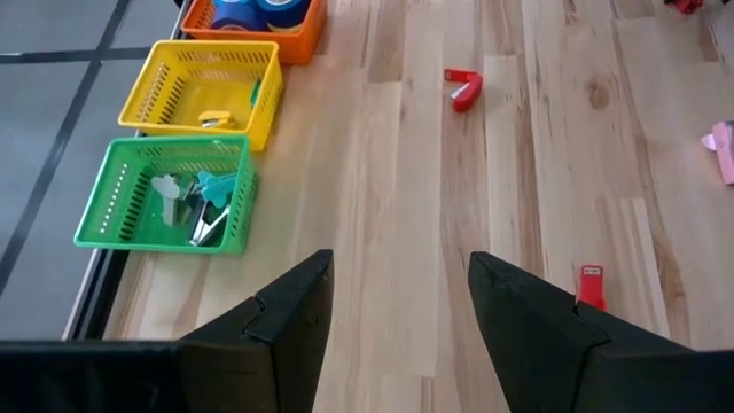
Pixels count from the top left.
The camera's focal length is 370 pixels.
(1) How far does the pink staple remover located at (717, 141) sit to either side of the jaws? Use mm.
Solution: right by 293 mm
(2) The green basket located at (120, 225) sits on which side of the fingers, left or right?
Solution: left
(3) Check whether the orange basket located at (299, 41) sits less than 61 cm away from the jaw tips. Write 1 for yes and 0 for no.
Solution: 1
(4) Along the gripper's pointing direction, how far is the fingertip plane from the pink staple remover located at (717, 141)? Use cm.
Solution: approximately 22.6 cm
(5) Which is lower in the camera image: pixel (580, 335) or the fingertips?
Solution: pixel (580, 335)
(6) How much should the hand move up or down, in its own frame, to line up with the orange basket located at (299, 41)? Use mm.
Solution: up by 90 mm
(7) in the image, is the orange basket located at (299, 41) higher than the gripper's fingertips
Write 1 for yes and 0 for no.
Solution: 1
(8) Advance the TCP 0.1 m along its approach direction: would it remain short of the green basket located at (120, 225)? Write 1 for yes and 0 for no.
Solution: 1
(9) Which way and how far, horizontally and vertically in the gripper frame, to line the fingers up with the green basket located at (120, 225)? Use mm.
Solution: left by 262 mm, down by 87 mm
